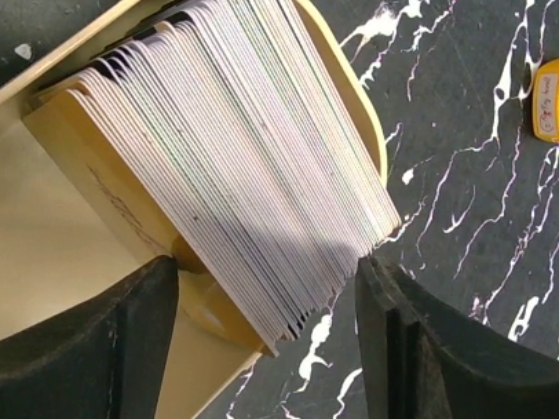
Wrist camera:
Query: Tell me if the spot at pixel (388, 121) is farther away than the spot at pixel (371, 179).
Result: yes
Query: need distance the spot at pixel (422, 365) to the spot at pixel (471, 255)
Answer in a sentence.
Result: It's about 19.7 cm.
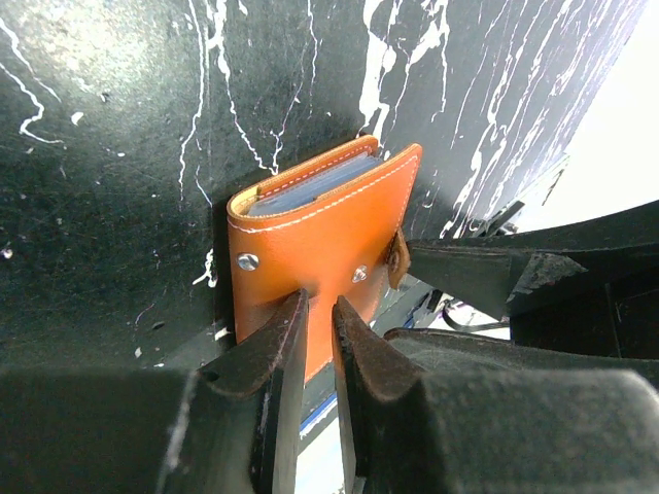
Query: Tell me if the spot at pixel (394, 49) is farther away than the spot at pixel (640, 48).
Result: no
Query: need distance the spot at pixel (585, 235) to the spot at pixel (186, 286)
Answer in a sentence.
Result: It's about 15.4 cm.
